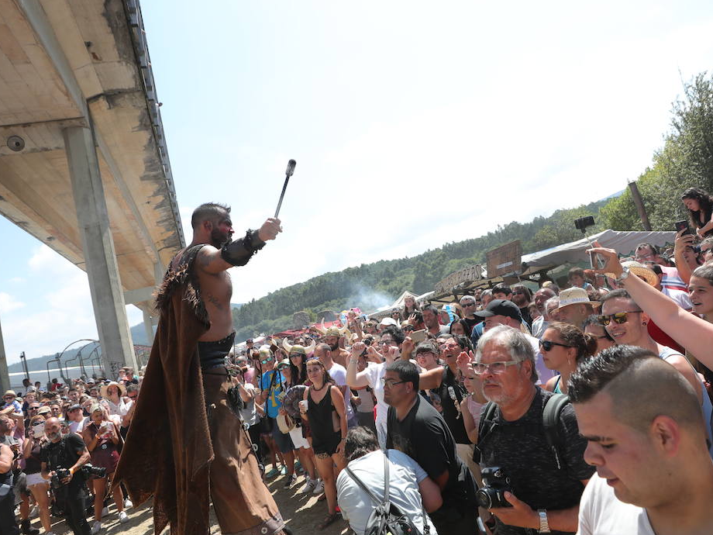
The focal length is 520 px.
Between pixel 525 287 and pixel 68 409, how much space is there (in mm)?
8683

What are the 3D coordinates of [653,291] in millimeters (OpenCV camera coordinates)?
(1553, 125, 2729)

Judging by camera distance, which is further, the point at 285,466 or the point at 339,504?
the point at 285,466

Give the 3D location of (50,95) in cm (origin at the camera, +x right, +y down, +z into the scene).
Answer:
(-841, -474, 1432)

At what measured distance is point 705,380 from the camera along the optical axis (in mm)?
3450

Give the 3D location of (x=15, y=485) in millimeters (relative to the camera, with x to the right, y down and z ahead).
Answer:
(-5698, 3629, 8953)

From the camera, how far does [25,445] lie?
8.90 m

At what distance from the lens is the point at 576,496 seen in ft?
7.97

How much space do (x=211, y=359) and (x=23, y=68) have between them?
44.8 ft

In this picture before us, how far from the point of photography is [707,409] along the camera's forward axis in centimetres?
296

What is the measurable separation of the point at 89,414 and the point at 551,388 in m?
9.21

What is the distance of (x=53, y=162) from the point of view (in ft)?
63.2

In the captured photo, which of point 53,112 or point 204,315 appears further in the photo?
point 53,112

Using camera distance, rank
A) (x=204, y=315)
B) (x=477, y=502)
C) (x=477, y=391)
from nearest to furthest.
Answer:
(x=204, y=315) → (x=477, y=502) → (x=477, y=391)

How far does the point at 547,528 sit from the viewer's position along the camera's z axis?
238 cm

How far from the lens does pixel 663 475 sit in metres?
1.39

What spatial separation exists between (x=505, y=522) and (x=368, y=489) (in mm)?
737

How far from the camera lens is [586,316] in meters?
4.69

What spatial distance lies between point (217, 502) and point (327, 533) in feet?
13.4

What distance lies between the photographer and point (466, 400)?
4.22 meters

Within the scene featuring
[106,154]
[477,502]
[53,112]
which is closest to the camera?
[477,502]

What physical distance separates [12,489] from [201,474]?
7660 mm

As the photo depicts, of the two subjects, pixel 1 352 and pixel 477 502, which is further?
pixel 1 352
